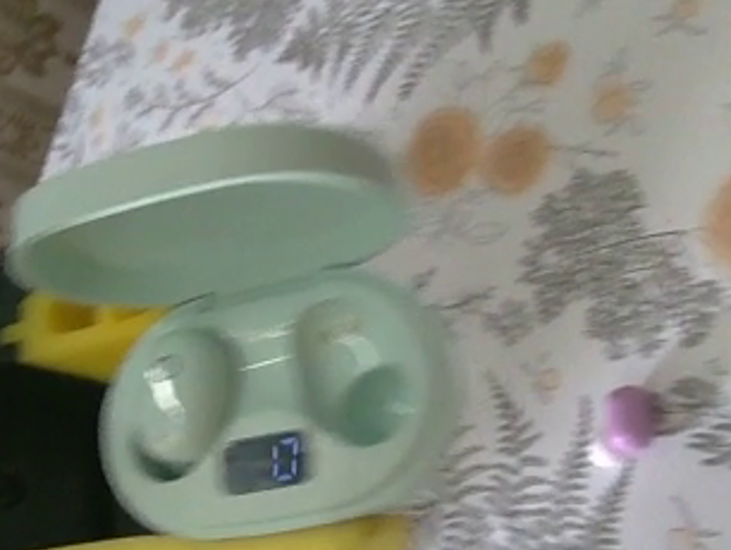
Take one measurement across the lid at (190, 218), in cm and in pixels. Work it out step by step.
Real size ≈ 5.7 cm
Edges: (7, 262), (390, 171)
Apparent size = √((390 − 7)² + (262 − 171)²) = 394 px
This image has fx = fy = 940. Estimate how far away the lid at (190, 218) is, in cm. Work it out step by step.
Depth = focal length × real size ÷ apparent size = 940 × 5.7 ÷ 394 = 13.6 cm
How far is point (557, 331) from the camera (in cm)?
33.4
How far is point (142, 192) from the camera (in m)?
0.120
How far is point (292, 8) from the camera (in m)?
0.489
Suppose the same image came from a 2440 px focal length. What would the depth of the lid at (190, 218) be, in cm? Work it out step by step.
Depth = focal length × real size ÷ apparent size = 2440 × 5.7 ÷ 394 = 35.3 cm
